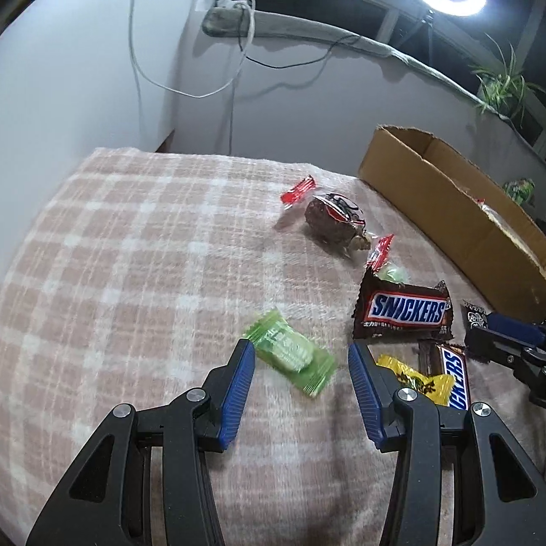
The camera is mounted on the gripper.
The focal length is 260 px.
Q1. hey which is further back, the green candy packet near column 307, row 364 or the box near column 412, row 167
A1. the box

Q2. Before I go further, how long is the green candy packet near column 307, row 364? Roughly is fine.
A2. roughly 5 centimeters

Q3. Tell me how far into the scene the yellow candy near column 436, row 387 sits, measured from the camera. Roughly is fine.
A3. roughly 11 centimeters

